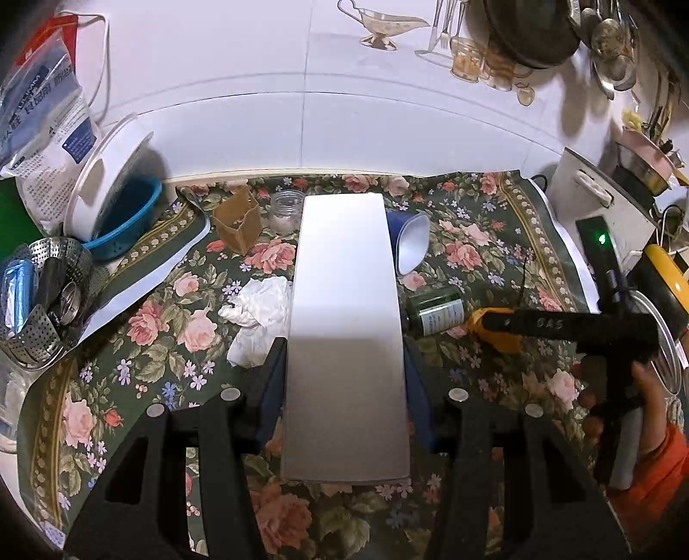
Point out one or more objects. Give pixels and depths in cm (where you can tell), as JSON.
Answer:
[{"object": "small glass jar", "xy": [287, 209]}, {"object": "brown paper carton", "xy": [239, 222]}, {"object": "long white box", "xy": [345, 328], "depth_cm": 10.7}, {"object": "crumpled white tissue", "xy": [259, 315], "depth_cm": 19.2}, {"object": "metal steamer basket", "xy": [39, 302]}, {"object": "peel", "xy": [495, 337]}]

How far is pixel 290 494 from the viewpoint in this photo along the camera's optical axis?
13.5cm

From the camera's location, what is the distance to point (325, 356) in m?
0.101

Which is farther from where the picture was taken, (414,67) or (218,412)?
(414,67)

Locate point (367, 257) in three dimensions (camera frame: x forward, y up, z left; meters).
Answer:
(0.127, 0.010, -0.011)

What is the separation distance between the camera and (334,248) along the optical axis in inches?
5.13

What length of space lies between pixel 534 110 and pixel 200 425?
573mm

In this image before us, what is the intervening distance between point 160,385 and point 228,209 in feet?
0.712

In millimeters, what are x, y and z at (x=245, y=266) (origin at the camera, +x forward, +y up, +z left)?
(278, 13, 109)

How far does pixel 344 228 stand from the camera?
13.8 cm

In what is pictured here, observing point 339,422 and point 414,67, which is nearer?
point 339,422

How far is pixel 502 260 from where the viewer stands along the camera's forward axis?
1.120ft

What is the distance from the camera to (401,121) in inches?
13.24

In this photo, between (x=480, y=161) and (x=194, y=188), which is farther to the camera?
(x=480, y=161)

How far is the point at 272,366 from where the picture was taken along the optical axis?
8.8cm

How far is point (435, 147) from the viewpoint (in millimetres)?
370

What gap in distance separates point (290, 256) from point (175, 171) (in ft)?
0.833

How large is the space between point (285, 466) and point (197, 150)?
40.4 centimetres
